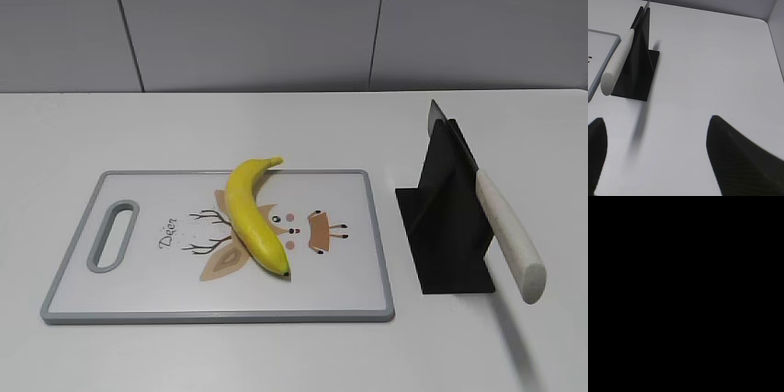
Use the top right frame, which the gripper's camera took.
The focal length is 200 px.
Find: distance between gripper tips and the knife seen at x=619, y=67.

0.179 meters

